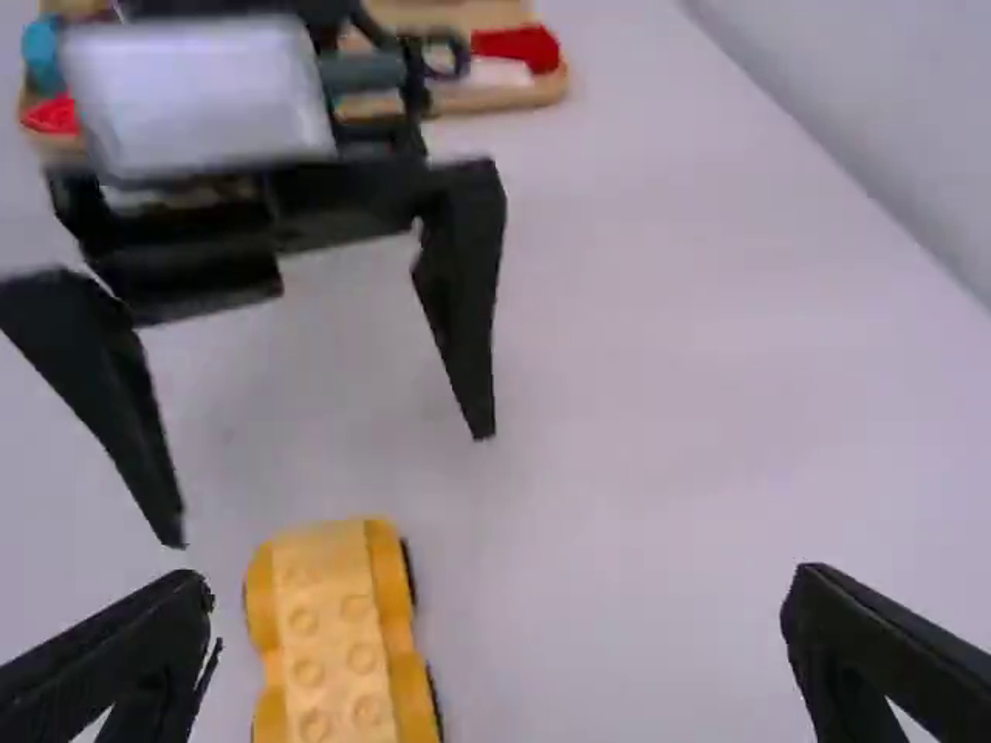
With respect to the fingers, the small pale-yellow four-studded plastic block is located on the left.
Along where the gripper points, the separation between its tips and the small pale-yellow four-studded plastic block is 81 mm.
